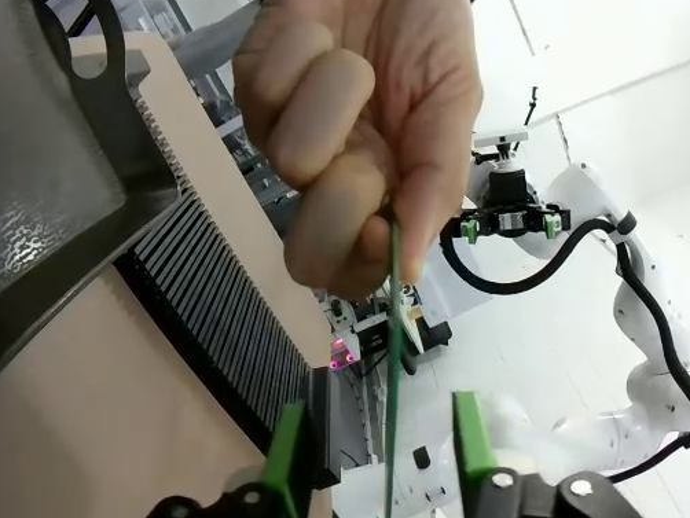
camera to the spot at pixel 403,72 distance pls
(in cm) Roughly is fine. Looks like 16 cm.
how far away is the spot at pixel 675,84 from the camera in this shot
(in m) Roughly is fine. Depth: 3.85 m.
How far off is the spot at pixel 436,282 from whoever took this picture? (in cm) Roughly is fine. Depth: 253 cm.
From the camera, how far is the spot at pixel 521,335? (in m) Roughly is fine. The spot at pixel 521,335 sits about 3.96 m away.
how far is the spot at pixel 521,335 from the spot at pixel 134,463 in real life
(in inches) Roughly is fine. It comes to 159 in.
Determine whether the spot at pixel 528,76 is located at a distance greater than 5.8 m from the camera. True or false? false
